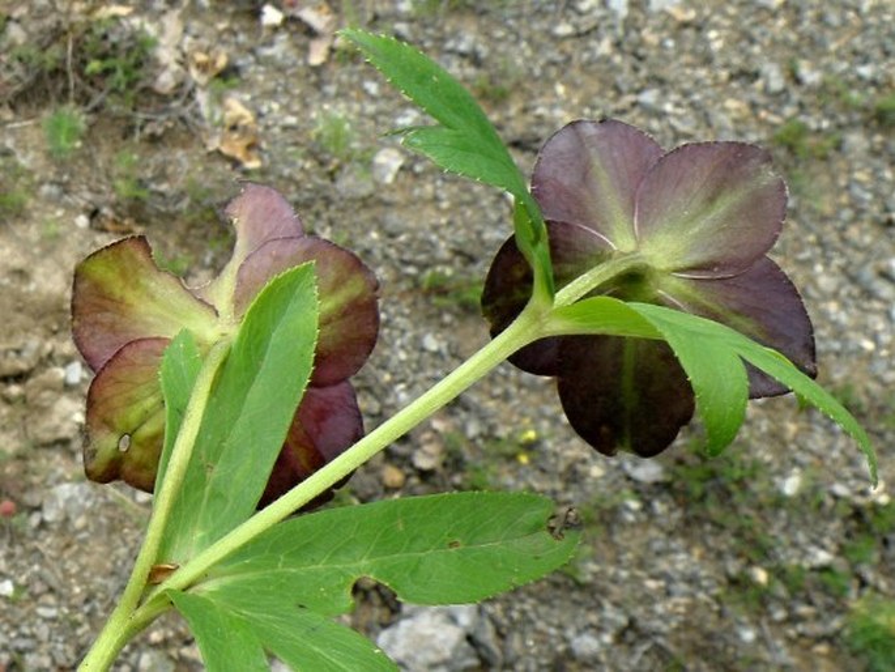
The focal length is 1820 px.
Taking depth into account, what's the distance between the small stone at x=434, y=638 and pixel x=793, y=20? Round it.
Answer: ~0.31 m.
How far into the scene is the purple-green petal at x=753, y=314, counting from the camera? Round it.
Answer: ~0.33 m.
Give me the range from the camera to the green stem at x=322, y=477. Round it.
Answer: ~0.30 m.
